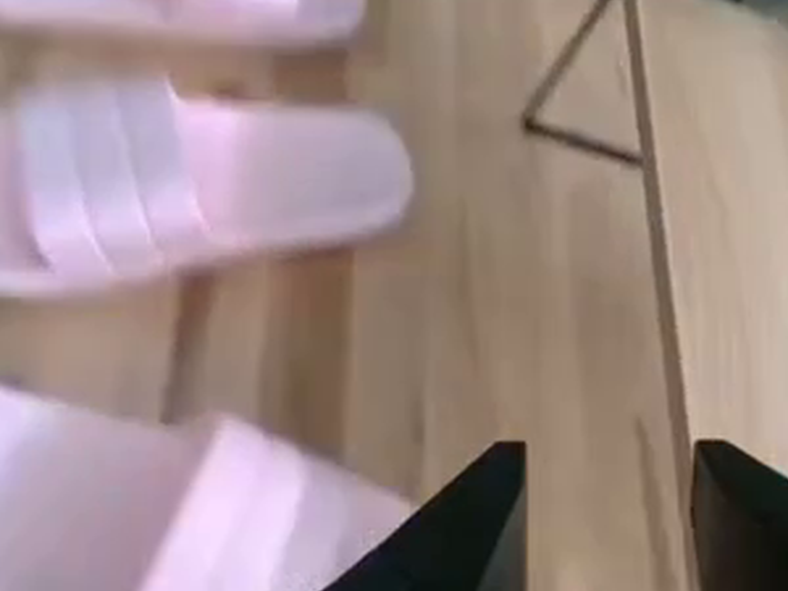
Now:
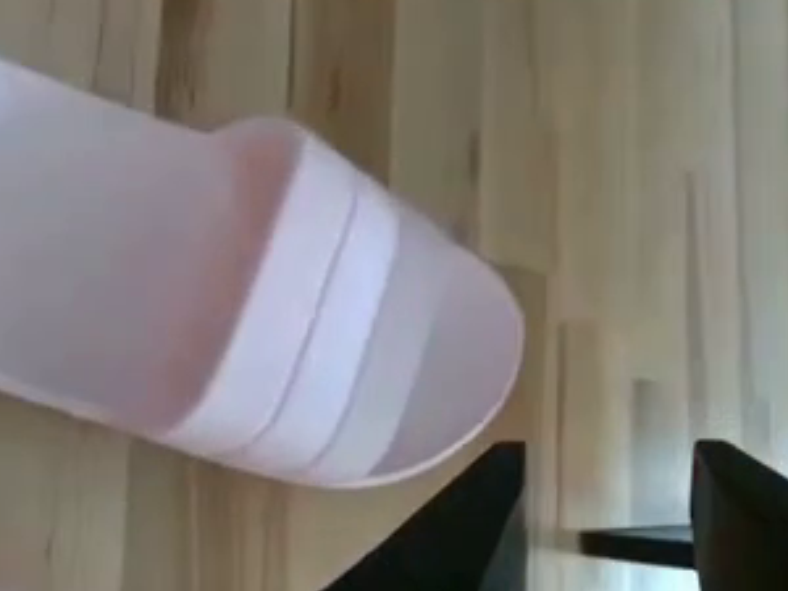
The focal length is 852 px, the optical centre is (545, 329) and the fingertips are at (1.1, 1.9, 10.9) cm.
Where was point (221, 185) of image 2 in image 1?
[178, 459]
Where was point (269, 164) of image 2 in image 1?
[200, 440]
